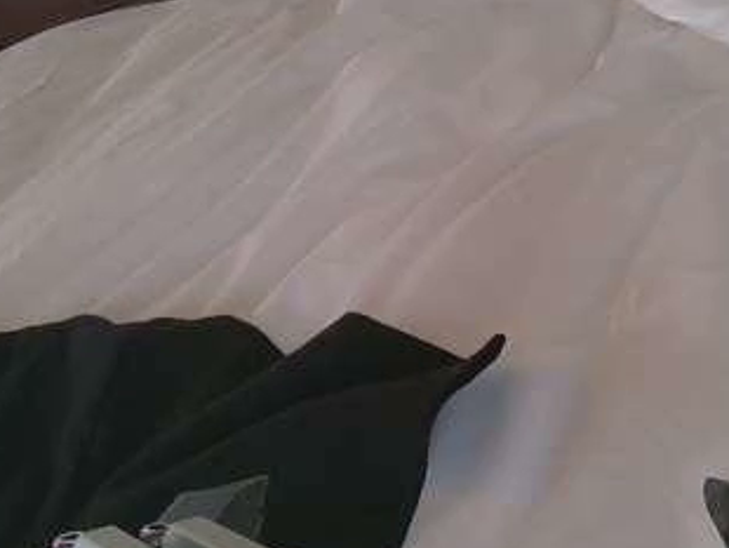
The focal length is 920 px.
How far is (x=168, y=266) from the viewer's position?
0.53m

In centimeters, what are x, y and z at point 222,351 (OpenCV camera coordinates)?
(-6.0, 3.3, 39.9)

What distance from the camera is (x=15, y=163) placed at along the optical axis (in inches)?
32.90

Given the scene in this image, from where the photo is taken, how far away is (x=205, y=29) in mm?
1099

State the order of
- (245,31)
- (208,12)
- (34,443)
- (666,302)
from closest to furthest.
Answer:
(666,302) → (34,443) → (245,31) → (208,12)

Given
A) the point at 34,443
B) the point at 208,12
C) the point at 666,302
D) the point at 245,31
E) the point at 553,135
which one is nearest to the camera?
the point at 666,302

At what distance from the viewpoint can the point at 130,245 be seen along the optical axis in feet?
1.87

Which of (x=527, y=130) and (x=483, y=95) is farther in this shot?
(x=483, y=95)

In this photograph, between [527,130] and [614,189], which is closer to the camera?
[614,189]

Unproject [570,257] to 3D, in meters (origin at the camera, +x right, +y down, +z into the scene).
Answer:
(0.083, -0.007, 0.368)

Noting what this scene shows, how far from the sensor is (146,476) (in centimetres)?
32.5

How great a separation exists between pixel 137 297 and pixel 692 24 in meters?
0.38

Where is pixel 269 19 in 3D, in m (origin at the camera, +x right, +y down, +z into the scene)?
(-0.102, -0.277, 1.019)

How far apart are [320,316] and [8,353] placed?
0.18 meters

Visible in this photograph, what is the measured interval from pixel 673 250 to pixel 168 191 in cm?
37.5

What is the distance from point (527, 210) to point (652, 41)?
233 mm

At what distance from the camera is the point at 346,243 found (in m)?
0.46

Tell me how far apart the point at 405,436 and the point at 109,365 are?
172mm

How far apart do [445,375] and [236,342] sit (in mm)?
127

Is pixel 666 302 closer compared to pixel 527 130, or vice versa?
pixel 666 302

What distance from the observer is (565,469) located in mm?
274

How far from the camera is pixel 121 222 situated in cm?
60.1

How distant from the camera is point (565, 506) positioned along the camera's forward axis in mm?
262
